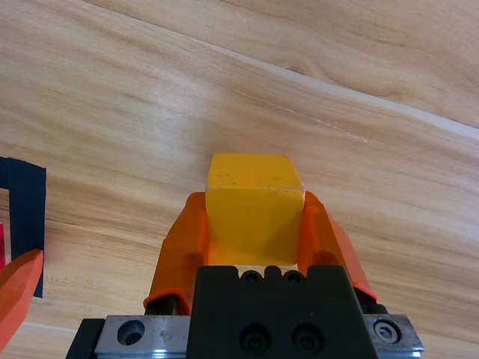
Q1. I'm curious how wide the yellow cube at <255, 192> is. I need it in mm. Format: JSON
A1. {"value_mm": 40}

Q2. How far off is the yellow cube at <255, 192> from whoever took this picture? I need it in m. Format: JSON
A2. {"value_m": 0.119}

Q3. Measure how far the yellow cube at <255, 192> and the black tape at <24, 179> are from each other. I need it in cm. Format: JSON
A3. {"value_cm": 13.7}

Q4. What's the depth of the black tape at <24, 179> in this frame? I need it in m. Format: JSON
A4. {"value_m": 0.165}

